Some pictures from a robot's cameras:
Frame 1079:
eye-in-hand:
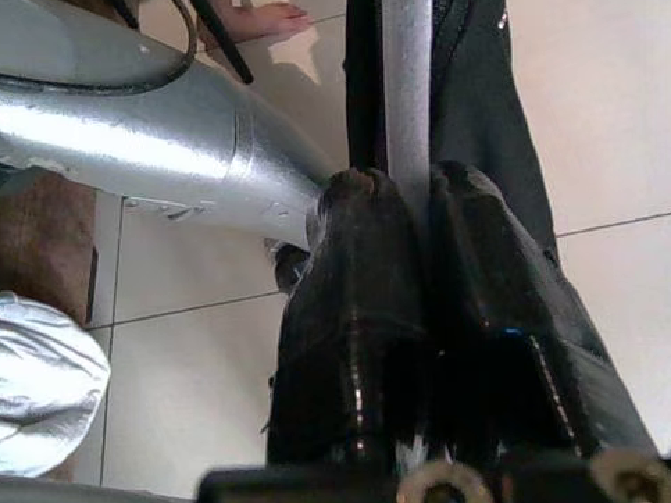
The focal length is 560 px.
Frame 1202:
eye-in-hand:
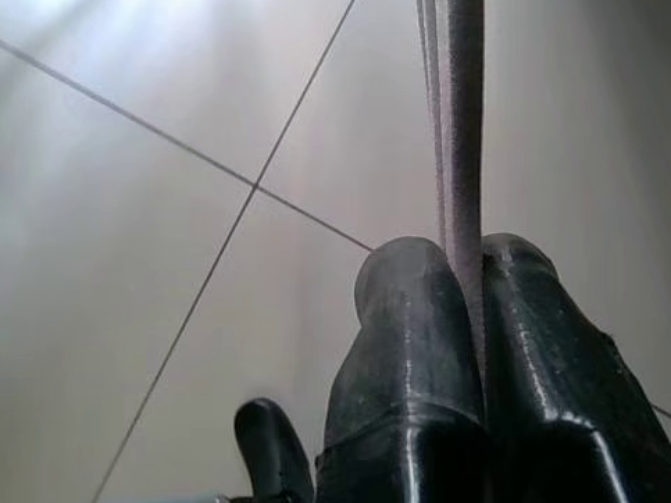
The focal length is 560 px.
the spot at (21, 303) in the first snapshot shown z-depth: 72.6 centimeters
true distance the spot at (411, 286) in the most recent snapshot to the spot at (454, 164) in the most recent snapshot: 1.6 centimeters
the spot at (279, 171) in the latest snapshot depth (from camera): 62.2 centimeters
